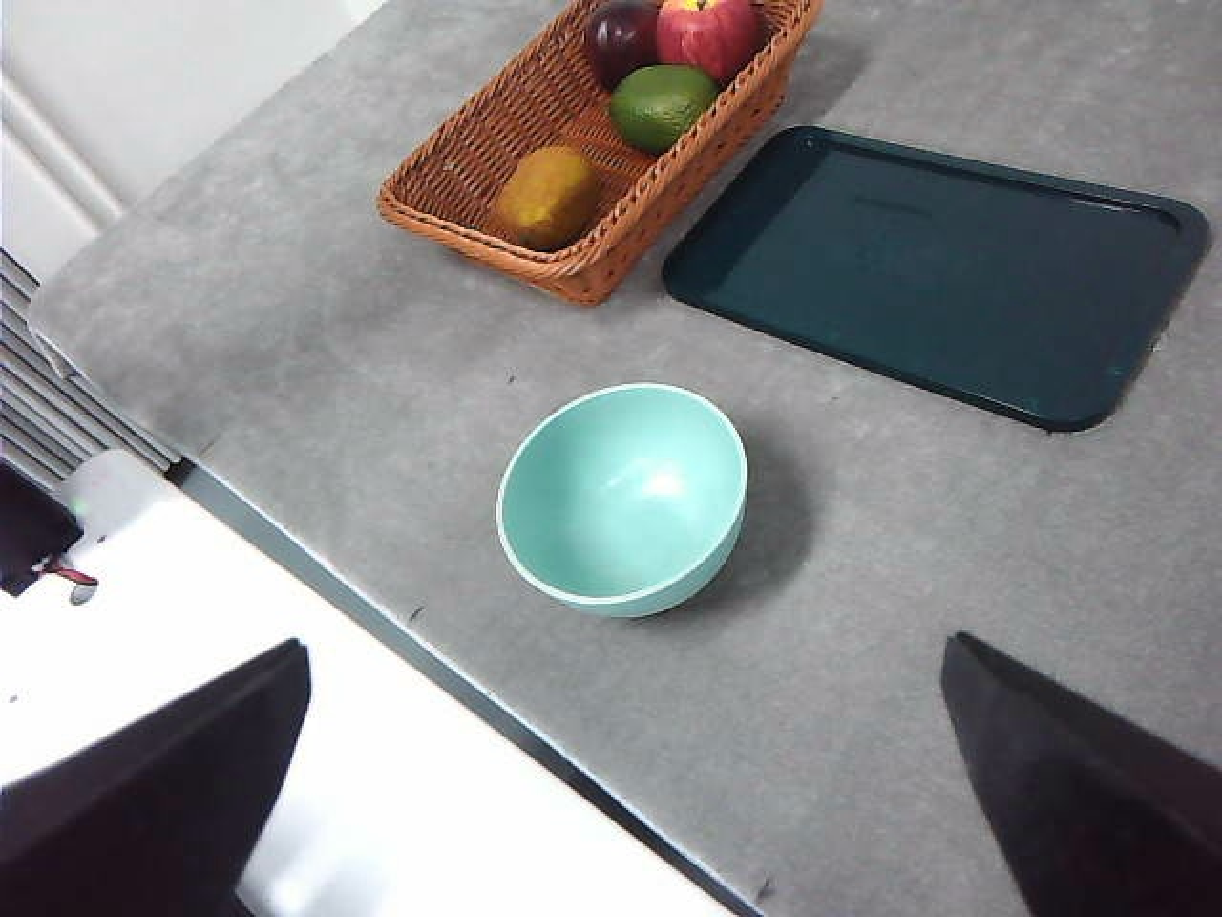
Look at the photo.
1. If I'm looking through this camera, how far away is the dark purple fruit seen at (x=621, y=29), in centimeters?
approximately 59.6 cm
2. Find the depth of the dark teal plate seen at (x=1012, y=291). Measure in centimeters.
approximately 46.0 cm
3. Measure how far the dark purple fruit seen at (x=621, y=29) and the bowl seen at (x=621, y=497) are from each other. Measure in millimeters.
approximately 349 mm
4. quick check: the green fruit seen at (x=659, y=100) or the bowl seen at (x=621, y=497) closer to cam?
the bowl
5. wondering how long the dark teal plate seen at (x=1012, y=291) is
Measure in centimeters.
approximately 26.6 cm
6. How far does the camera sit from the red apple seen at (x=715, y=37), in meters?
approximately 0.562 m
